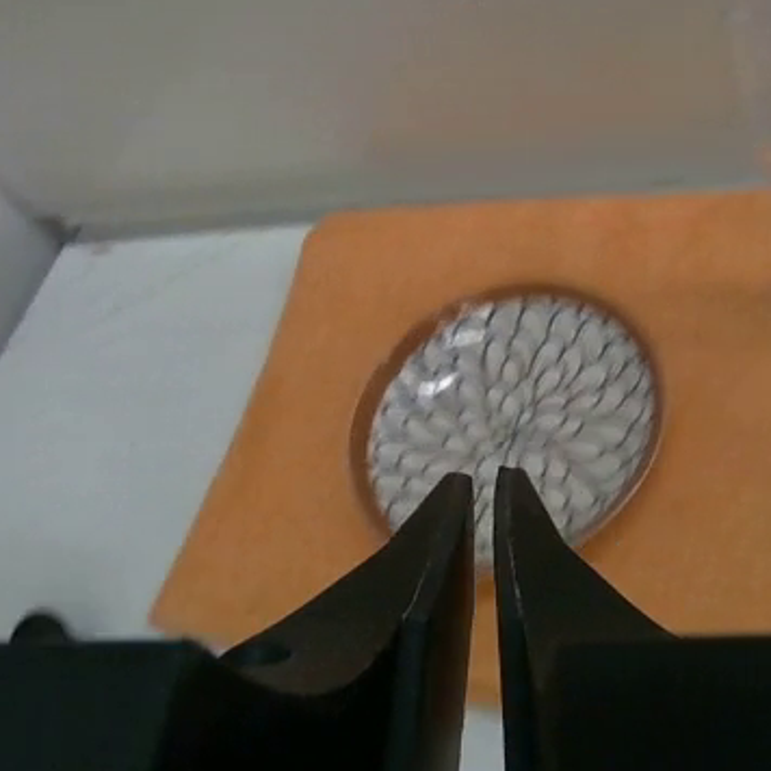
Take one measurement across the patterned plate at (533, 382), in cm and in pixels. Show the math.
Real span ~ 19.0 cm
Edge pixels: (355, 465), (656, 390)
Span in the image = sqrt((656 - 355)**2 + (465 - 390)**2) = 310 px
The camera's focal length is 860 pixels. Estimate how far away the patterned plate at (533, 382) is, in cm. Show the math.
Depth = focal length * real span / span in the image = 860 * 19.0 / 310 = 52.7 cm
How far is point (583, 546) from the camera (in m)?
0.483
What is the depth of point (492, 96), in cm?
61.0
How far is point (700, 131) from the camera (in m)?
0.598
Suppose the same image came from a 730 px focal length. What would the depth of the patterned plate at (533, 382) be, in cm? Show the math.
Depth = focal length * real span / span in the image = 730 * 19.0 / 310 = 44.7 cm
